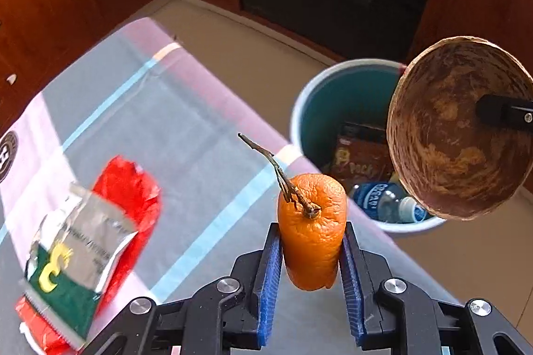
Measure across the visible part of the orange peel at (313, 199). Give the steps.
Actual span ≈ 2.8 cm
Opposite edges: (276, 213), (343, 189)
Span in pixels = sqrt((343 - 276)^2 + (213 - 189)^2) = 71 px
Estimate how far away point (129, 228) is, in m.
0.191
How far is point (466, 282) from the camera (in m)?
0.640
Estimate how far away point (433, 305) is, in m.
0.068
